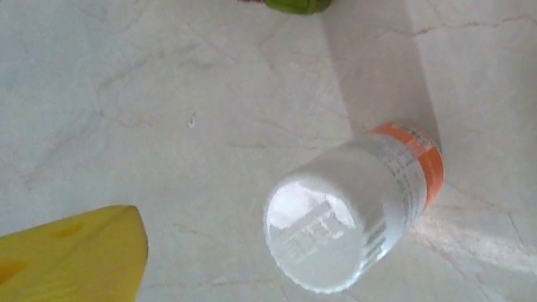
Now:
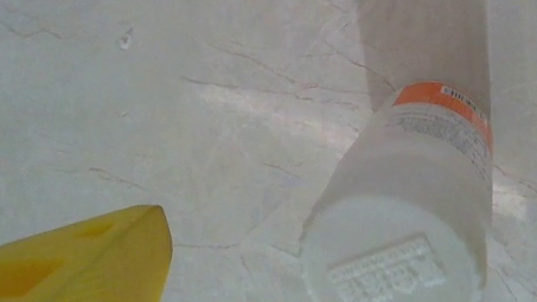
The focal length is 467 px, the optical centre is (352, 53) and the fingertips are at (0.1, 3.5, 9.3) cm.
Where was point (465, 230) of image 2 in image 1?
[352, 194]
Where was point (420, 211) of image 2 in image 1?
[323, 185]
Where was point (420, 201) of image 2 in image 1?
[324, 180]
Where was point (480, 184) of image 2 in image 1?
[384, 175]
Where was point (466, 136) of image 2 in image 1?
[389, 149]
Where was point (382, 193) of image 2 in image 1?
[303, 178]
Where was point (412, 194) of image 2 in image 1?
[321, 176]
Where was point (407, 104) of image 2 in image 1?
[360, 136]
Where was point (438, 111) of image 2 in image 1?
[376, 137]
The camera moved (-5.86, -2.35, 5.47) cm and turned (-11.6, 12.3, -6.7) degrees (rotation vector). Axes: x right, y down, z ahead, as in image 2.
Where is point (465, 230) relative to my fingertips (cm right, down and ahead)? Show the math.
In image 1: (352, 194)
Lens distortion: small
Corrected for the turn = (352, 194) rotated by (11.6, -12.3, 6.7) degrees = (241, 91)
Parallax in x = 241 - 465 = -224 px
Pixels from centre = 241 - 352 = -111 px
Depth = (focal length * move right - pixels from centre * move ahead) / parallax = (467 * (-5.86) - (-111) * 5.47) / (-224) = (-2736.62 - (-607.17)) / (-224) = -2129.45 / (-224) = 9.5 cm
Right of the camera = (x - centre x) * depth / focal length = (465 - 352) * 9.5 / 467 = 2.3 cm
Down from the camera = (y - centre y) * depth / focal length = (230 - 53) * 9.5 / 467 = 3.6 cm
From the fingertips = (right, down, depth) - fingertips = (2.3, 3.6, 9.5) - (0.1, 3.5, 9.3) = (2.2, 0.1, 0.2) cm
Between the fingers? maybe
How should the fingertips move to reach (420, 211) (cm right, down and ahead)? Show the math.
In image 1: (323, 185)
Lens distortion: small
Corrected for the turn = (323, 185) rotated by (11.6, -12.3, 6.7) degrees = (212, 80)
Parallax in x = 212 - 420 = -208 px
Pixels from centre = 212 - 352 = -140 px
Depth = (focal length * move right - pixels from centre * move ahead) / parallax = (467 * (-5.86) - (-140) * 5.47) / (-208) = (-2736.62 - (-765.8)) / (-208) = -1970.82 / (-208) = 9.5 cm
Right of the camera = (x - centre x) * depth / focal length = (420 - 352) * 9.5 / 467 = 1.4 cm
Down from the camera = (y - centre y) * depth / focal length = (211 - 53) * 9.5 / 467 = 3.2 cm
From the fingertips = (right, down, depth) - fingertips = (1.4, 3.2, 9.5) - (0.1, 3.5, 9.3) = (1.3, -0.3, 0.2) cm
Between the fingers? yes
